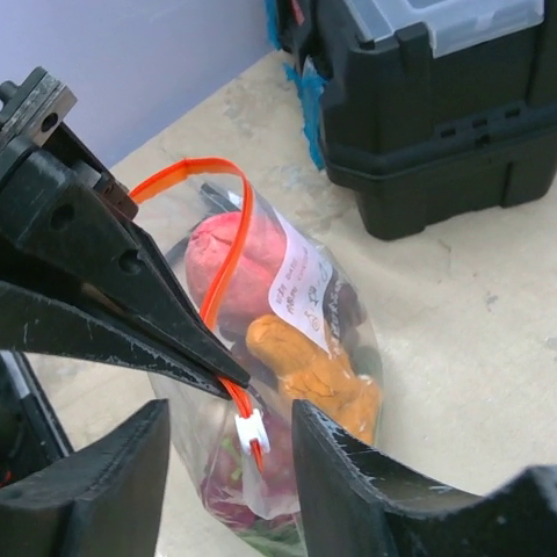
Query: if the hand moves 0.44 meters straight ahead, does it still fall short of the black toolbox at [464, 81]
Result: no
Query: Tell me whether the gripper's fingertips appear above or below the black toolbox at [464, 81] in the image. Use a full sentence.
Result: In the image, the gripper's fingertips are below the black toolbox at [464, 81].
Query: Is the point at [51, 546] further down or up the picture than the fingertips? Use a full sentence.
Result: In the picture, the point at [51, 546] appears further down.
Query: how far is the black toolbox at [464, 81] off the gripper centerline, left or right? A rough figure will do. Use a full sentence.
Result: Compared with the fingertips, the black toolbox at [464, 81] sits off to the side by 0.17 meters to the right.
